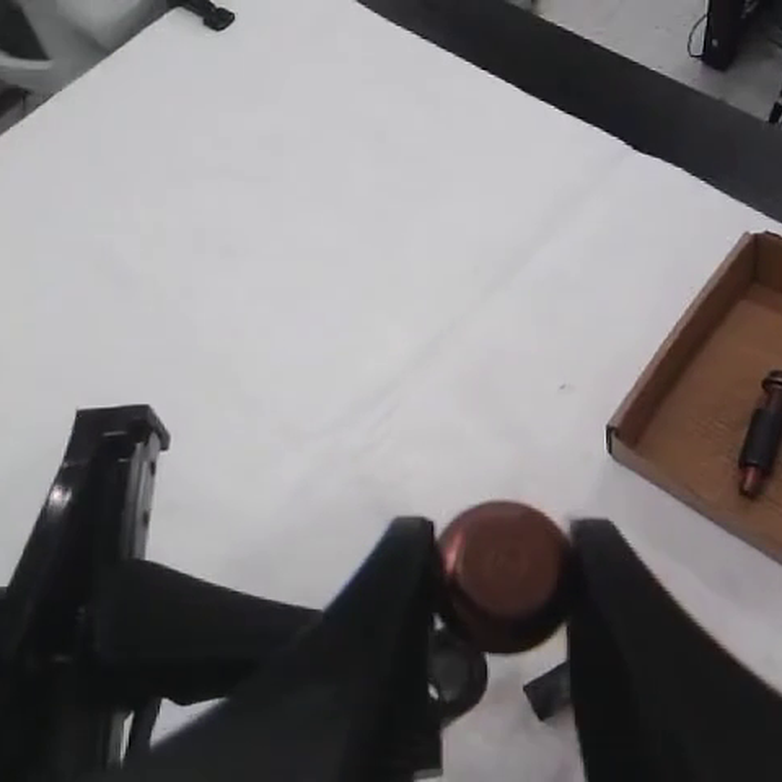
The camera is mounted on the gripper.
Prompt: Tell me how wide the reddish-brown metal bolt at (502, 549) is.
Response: 0.016 m

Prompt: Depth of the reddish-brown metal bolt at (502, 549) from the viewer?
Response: 0.108 m

